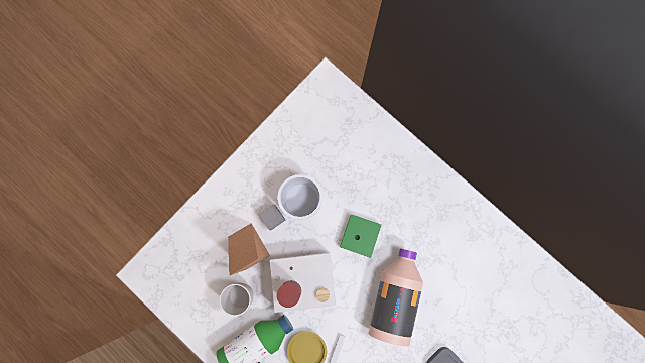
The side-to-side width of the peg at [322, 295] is 2.2 centimeters.
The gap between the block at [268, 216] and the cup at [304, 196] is 0.7 centimeters.
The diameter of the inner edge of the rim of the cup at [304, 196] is 6.6 centimeters.
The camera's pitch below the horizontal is 82 deg.
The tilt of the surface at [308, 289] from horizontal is 0 deg.
